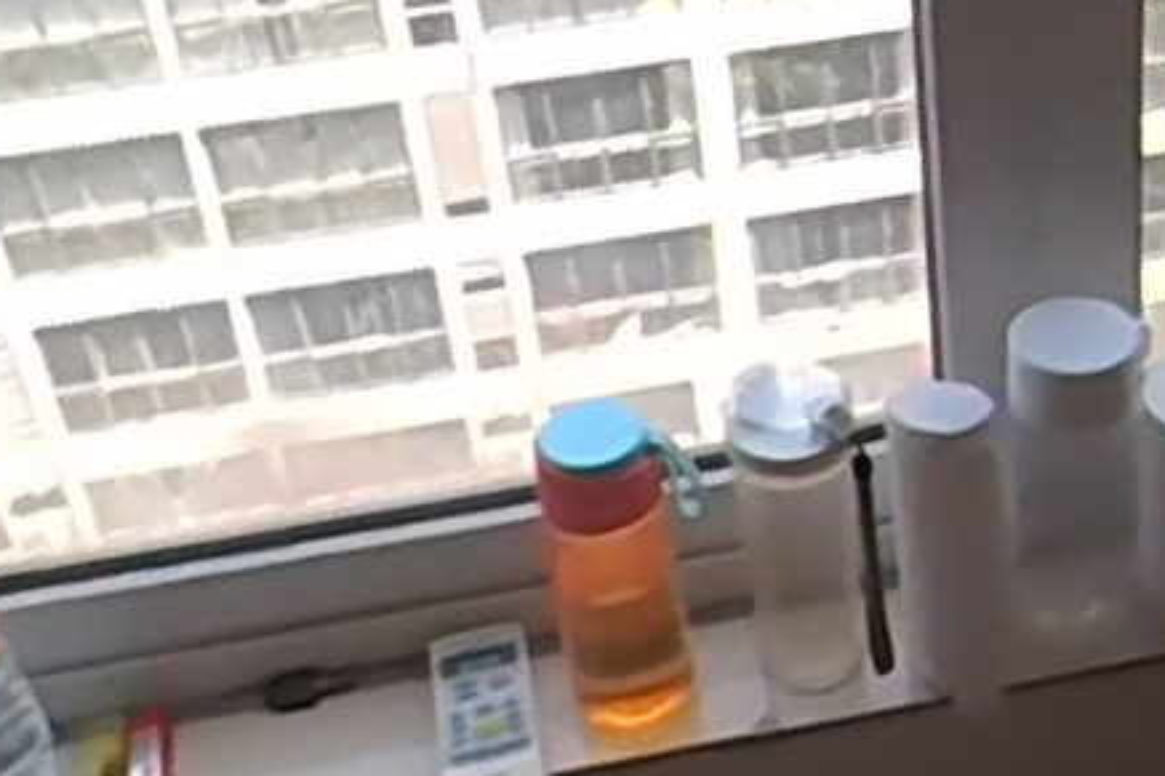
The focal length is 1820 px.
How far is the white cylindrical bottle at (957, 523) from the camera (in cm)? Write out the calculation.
Endpoints: (942, 381), (966, 703)
Actual span ≈ 18.4 cm
Span in the image = √((966 − 942)² + (703 − 381)²) = 323 px
Depth = focal length × actual span ÷ span in the image = 1820 × 18.4 ÷ 323 = 103.7 cm
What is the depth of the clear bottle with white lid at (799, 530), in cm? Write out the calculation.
Endpoints: (799, 367), (818, 698)
Actual span ≈ 18.7 cm
Span in the image = √((818 − 799)² + (698 − 367)²) = 332 px
Depth = focal length × actual span ÷ span in the image = 1820 × 18.7 ÷ 332 = 102.5 cm
